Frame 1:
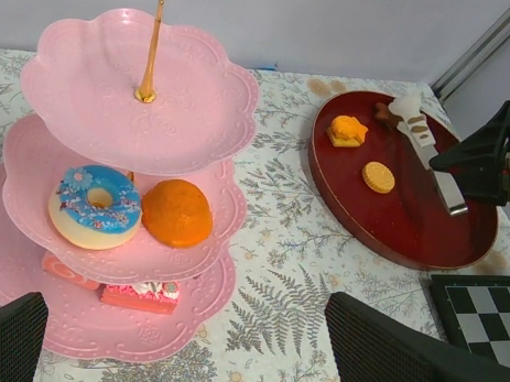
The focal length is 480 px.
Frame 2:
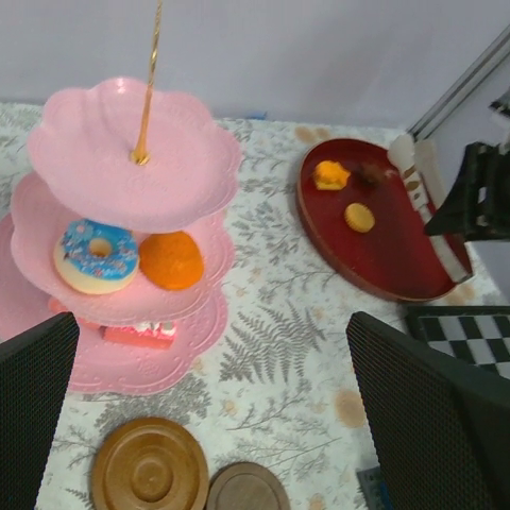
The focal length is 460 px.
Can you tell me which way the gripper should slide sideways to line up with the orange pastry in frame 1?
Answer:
left
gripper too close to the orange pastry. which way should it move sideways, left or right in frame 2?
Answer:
right
